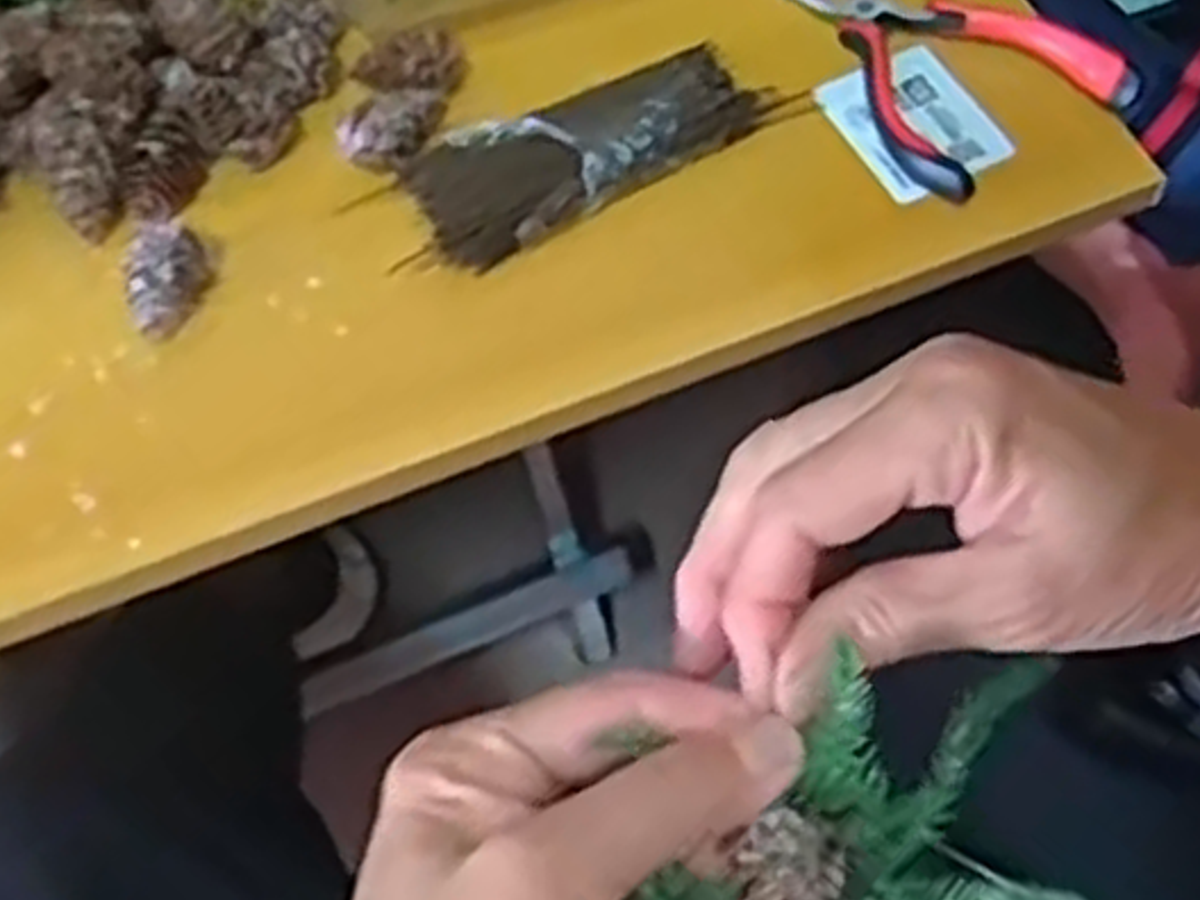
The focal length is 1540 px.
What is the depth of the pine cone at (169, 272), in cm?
46.8
